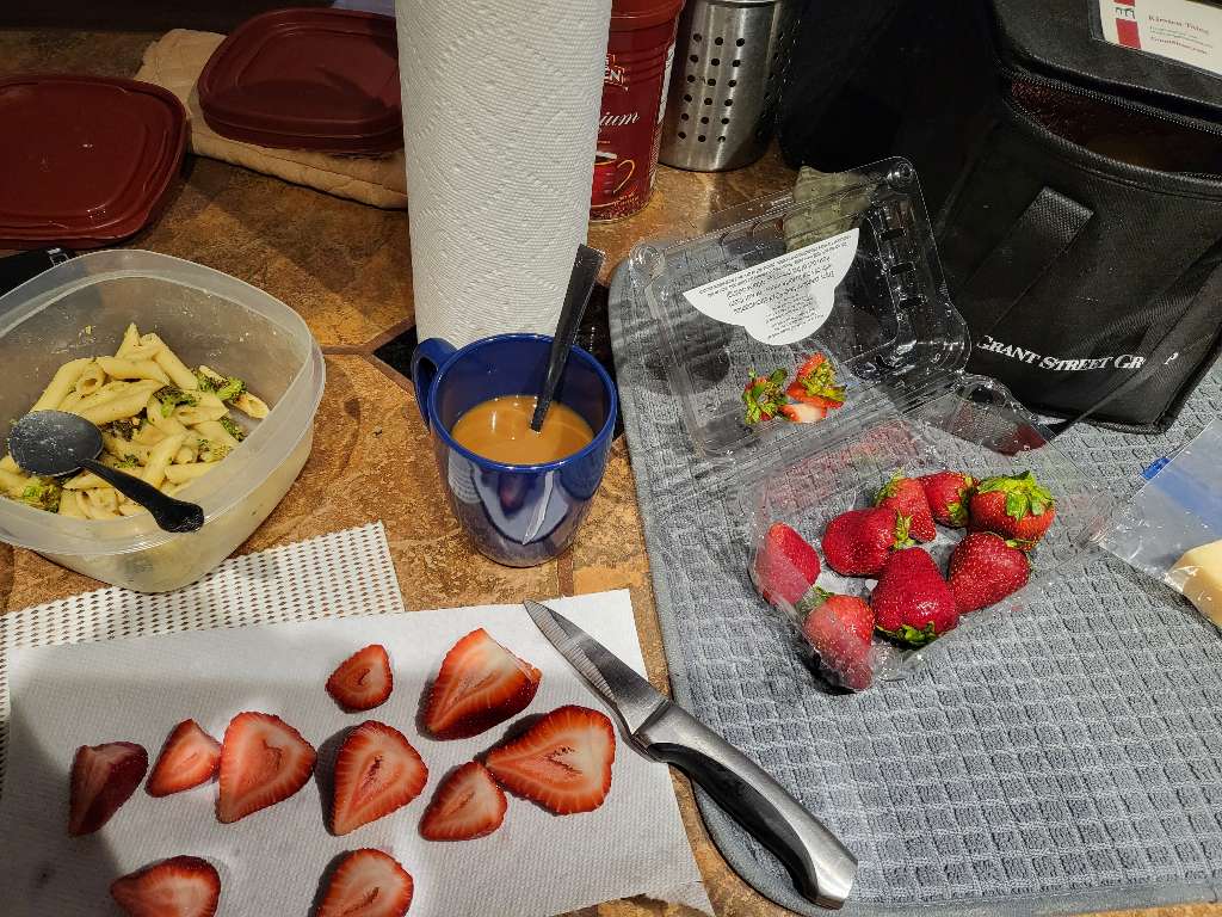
Is the paring knife small enough across to fit a 2 inches opening?
1. No 2. Yes
Answer: 2. Yes
Estimate the camera's range to the plastic food container at (x=880, y=357).
1. 278.9 inches 2. 59.2 inches 3. 27.3 inches 4. 128.5 inches
Answer: 3. 27.3 inches
Is the plastic food container at (x=880, y=357) more than 10 inches wide, edge to edge?
1. Yes 2. No
Answer: 2. No
Can I get the width of the blue ceramic mug?
1. 4.1 inches 2. 0.5 inches 3. 2.0 inches 4. 1.0 inches
Answer: 1. 4.1 inches
How much distance separates the camera from the blue ceramic mug?
1. 21.2 inches 2. 36.9 inches 3. 7.0 inches 4. 12.2 inches
Answer: 1. 21.2 inches
